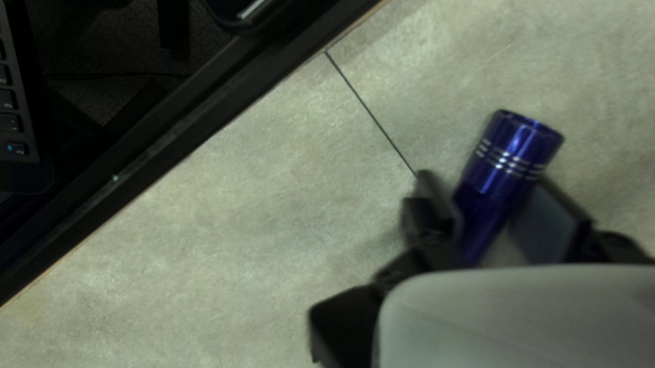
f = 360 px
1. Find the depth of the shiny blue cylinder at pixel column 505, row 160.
Approx. 132 mm
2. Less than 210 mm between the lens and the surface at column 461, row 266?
Yes
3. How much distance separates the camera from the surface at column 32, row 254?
Approx. 171 mm
